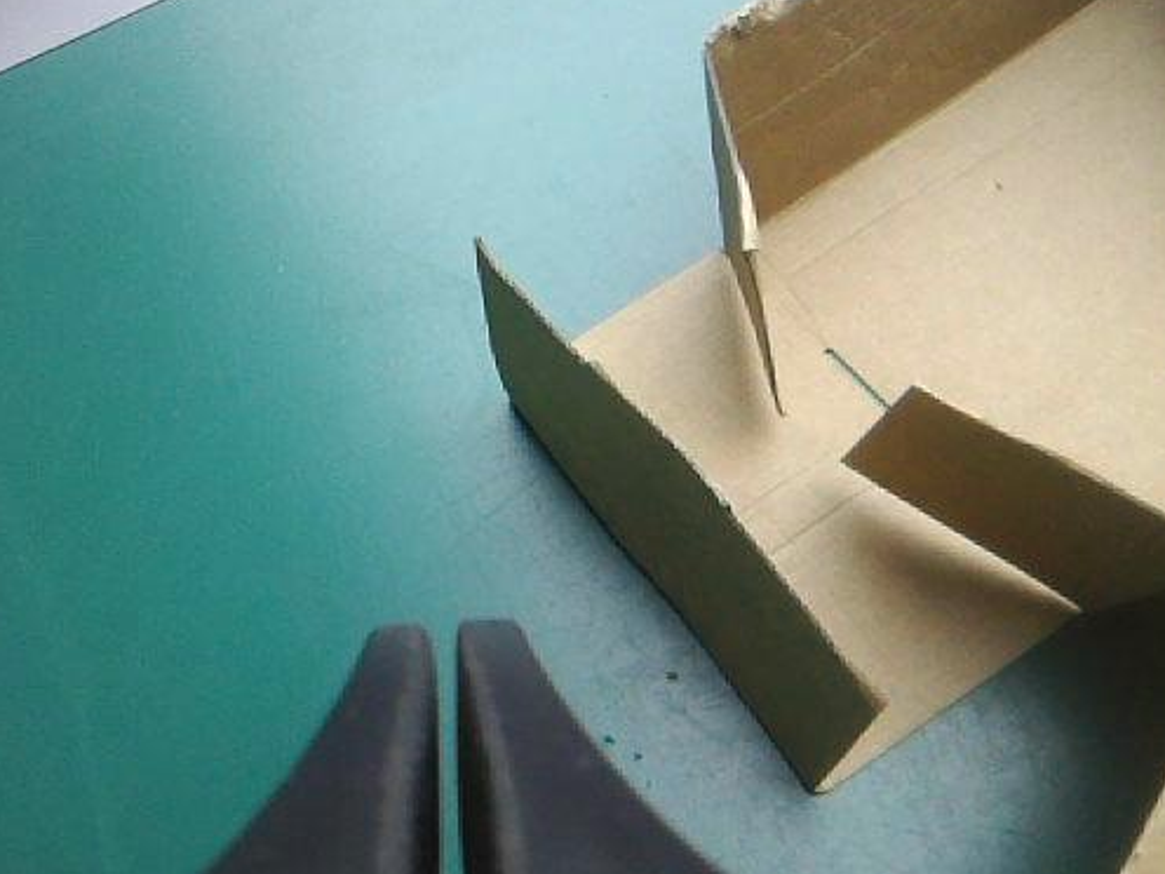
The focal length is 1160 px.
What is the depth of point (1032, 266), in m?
0.421
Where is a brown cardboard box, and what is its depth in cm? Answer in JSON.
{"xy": [886, 438], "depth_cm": 34.6}
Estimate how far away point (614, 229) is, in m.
0.470
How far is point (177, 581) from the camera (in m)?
0.438
